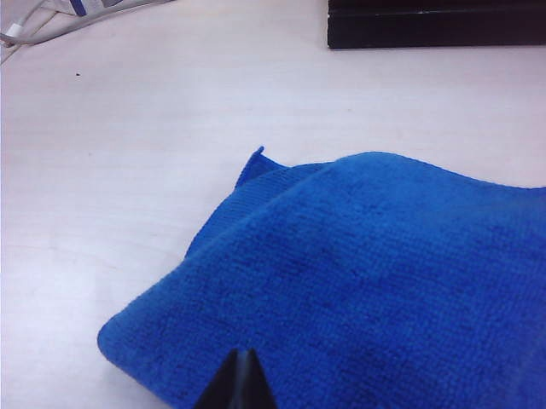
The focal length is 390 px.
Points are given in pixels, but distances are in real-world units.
The spot at (416, 239) and the spot at (197, 319) are 0.083 meters apart.
Of the spot at (189, 129) and the spot at (228, 320), the more remote from the camera is the spot at (189, 129).
From the lens, the spot at (31, 300) is about 0.206 meters away.
The distance between the lens and the spot at (197, 319) is 0.144 meters.
The estimated distance from the spot at (228, 320) to the spot at (31, 300) is 0.130 meters.
